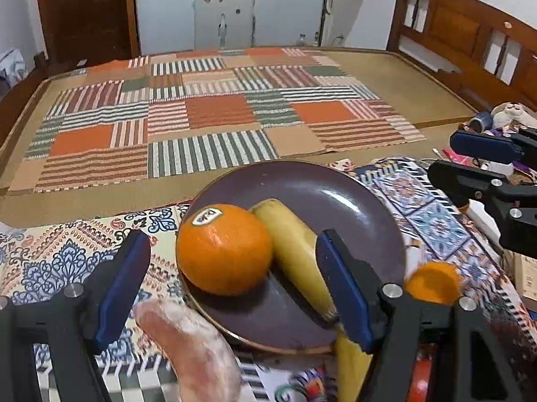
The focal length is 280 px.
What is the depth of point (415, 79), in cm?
113.2
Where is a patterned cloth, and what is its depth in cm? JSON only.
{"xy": [150, 116], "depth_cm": 76.5}
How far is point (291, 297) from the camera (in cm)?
19.4
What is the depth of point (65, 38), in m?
2.102
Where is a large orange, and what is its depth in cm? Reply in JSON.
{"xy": [224, 250], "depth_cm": 16.9}
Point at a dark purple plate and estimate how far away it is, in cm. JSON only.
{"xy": [270, 319], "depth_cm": 17.8}
